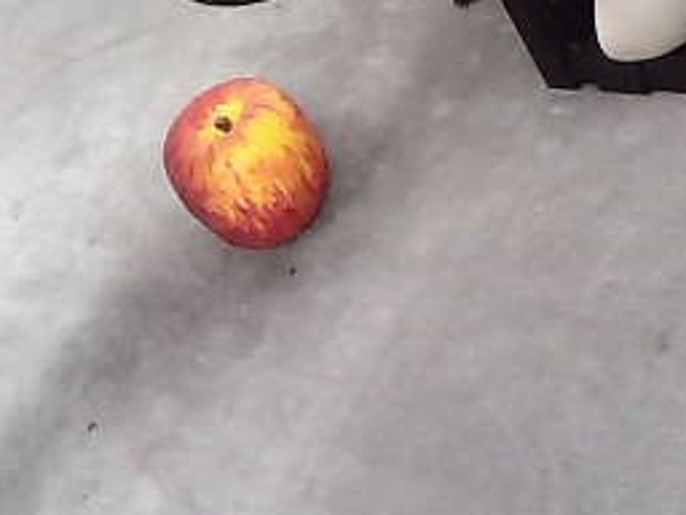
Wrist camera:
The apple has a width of 7.8 centimetres.
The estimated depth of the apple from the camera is 53.2 centimetres.
